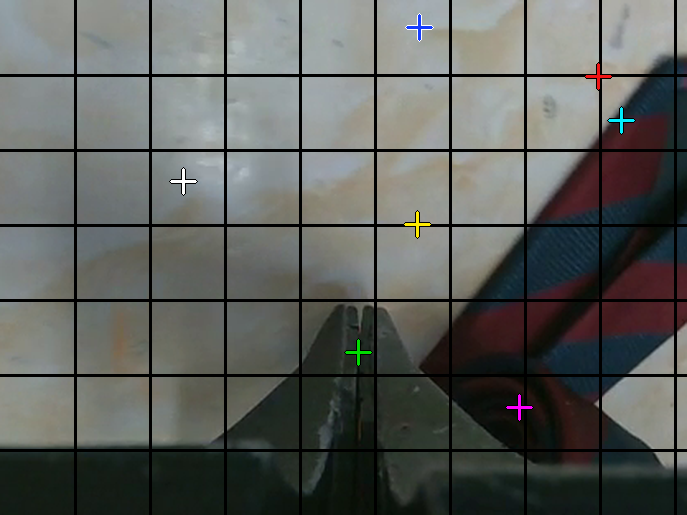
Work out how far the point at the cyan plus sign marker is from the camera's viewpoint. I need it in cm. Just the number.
17.3

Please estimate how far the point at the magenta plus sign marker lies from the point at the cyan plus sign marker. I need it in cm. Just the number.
7.5

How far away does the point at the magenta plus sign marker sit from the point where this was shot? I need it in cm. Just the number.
16.9

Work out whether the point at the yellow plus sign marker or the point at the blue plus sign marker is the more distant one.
point at the yellow plus sign marker

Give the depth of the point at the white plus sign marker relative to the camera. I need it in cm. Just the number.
12.1

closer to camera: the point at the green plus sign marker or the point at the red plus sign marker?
point at the green plus sign marker

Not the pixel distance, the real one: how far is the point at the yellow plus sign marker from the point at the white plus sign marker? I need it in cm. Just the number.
5.4

